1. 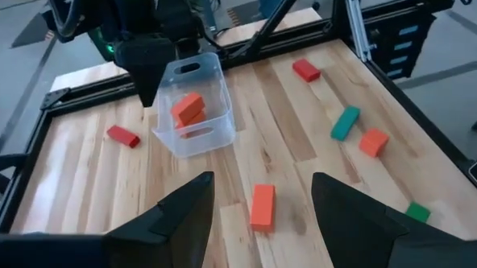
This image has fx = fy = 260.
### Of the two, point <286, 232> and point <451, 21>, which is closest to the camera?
That would be point <286, 232>.

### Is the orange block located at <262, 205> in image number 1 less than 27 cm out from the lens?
no

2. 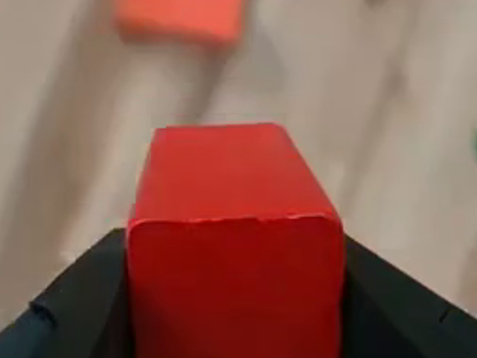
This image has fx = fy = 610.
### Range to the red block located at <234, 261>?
Roughly 8.5 cm from the viewpoint.

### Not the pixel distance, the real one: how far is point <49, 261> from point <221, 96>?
It's about 13.0 cm.

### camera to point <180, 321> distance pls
About 8.7 cm.

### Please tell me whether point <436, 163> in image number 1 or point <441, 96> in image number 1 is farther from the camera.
Point <441, 96> in image number 1, I'd say.

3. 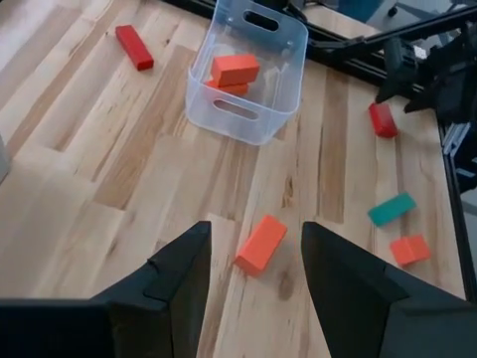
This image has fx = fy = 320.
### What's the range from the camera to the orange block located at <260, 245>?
Somewhere near 34.7 cm.

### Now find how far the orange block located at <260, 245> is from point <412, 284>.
They're about 28.5 cm apart.

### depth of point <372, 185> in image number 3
The camera is 47.4 cm from point <372, 185> in image number 3.

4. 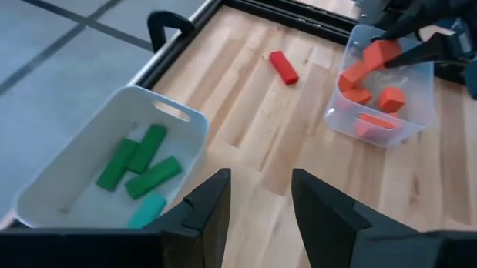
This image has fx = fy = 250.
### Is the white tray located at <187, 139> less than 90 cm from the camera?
yes

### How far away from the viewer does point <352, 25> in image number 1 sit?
Its depth is about 56.9 cm.

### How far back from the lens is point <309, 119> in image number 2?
Around 35.9 cm.

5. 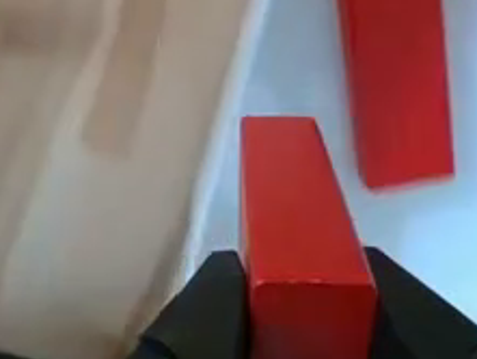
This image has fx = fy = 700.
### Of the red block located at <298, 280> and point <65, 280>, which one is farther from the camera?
Probably point <65, 280>.

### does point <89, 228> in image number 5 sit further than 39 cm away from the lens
no

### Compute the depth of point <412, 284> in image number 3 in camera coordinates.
Looks like 6.7 cm.

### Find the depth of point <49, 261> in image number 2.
Roughly 31.7 cm from the viewpoint.

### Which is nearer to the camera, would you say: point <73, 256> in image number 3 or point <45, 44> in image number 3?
Point <73, 256> in image number 3, by the look of it.

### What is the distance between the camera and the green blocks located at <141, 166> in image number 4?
Depth: 34.9 cm.

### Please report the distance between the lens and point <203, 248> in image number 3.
I'd say 8.4 cm.

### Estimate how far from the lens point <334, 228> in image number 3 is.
Its depth is about 42.0 cm.

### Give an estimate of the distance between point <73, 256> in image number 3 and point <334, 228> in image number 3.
Close to 30.7 cm.

